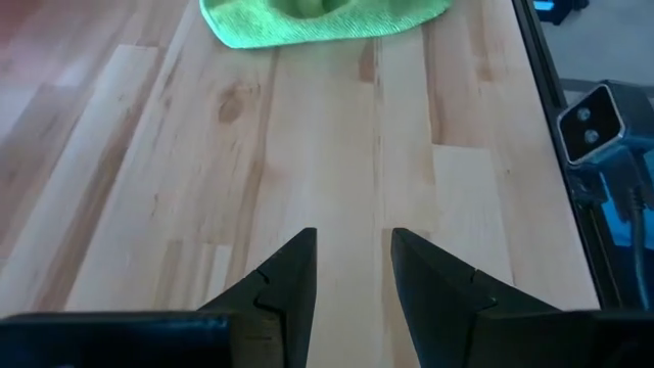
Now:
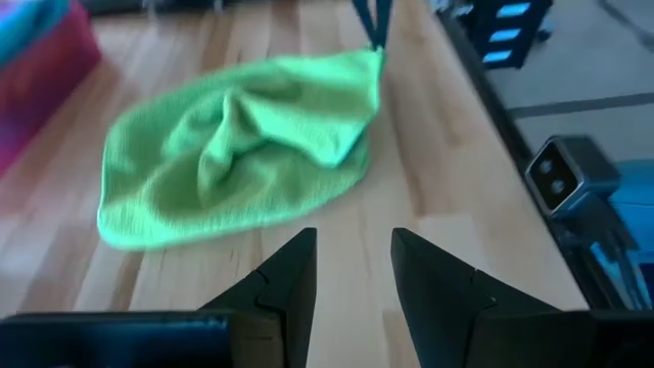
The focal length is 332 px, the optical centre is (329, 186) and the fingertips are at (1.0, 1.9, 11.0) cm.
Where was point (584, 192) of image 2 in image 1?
[618, 145]
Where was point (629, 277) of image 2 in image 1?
[639, 236]
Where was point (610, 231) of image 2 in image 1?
[633, 189]
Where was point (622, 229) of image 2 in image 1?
[648, 189]
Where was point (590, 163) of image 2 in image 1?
[636, 115]
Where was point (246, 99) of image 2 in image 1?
out of view
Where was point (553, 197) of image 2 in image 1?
[580, 147]
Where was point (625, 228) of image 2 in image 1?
[651, 188]
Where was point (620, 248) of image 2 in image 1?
[639, 207]
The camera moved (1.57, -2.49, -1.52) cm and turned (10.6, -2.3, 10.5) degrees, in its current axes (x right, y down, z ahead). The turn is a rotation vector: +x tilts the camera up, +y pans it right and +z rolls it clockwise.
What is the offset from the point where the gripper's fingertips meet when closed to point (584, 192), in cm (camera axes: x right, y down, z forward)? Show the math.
In image 1: (618, 145)
Lens distortion: small
Without the rotation = (618, 145) rotated by (-10.6, 2.3, -10.5) degrees = (629, 152)
Shift in x = 629 - 584 = 45 px
Pixels from centre = 629 - 329 = 300 px
Depth = (focal length × move right - pixels from centre × move ahead) / shift = (332 × 1.57 - 300 × (-1.52)) / 45 = (521.24 - (-456)) / 45 = 977.24 / 45 = 21.7 cm
Right of the camera ≈ 16.9 cm
Down from the camera ≈ 0.4 cm
Offset = (right, down, depth) - fingertips = (16.9, 0.4, 21.7) - (1.0, 1.9, 11.0) = (15.9, -1.5, 10.7) cm
Between the fingers? no
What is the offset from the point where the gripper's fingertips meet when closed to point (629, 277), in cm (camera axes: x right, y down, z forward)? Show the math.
In image 1: (639, 236)
Lens distortion: small
Without the rotation = (639, 236) rotated by (-10.6, 2.3, -10.5) degrees = (685, 240)
Shift in x = 685 - 629 = 56 px
Pixels from centre = 685 - 329 = 356 px
Depth = (focal length × move right - pixels from centre × move ahead) / shift = (332 × 1.57 - 356 × (-1.52)) / 56 = (521.24 - (-541.12)) / 56 = 1062.36 / 56 = 19.0 cm
Right of the camera ≈ 17.4 cm
Down from the camera ≈ 5.2 cm
Offset = (right, down, depth) - fingertips = (17.4, 5.2, 19.0) - (1.0, 1.9, 11.0) = (16.4, 3.3, 8.0) cm
Between the fingers? no
